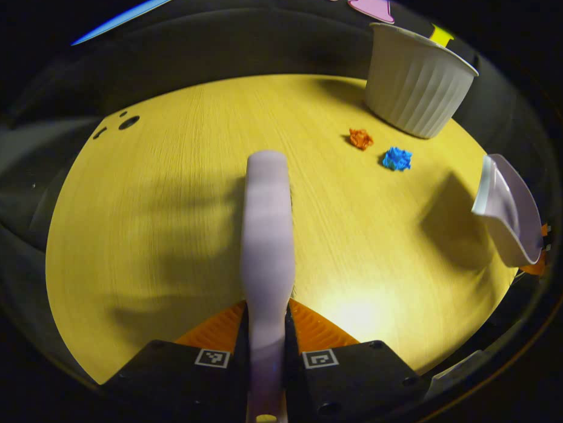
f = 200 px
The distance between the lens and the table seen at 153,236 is 176 mm.
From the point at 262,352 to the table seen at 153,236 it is 170 mm.
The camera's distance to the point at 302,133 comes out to 266 mm.
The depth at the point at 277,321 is 103 mm.
